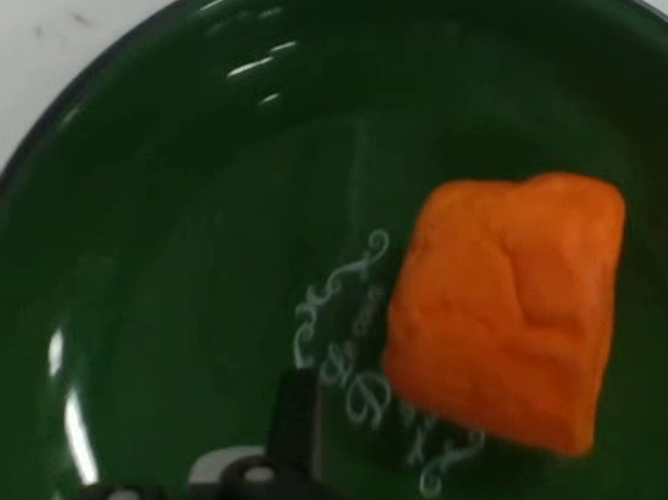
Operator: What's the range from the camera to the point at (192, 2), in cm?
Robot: 27.6 cm
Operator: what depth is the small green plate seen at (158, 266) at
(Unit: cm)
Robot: 28.6 cm
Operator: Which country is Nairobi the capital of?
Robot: Kenya.
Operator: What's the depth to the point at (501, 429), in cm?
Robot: 23.4 cm
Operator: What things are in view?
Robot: A block-like lump, a shiny round dish with pale lettering, and part of a gripper.
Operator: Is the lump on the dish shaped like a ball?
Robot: No, it's roughly block-shaped.
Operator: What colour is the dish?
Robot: Dark green.
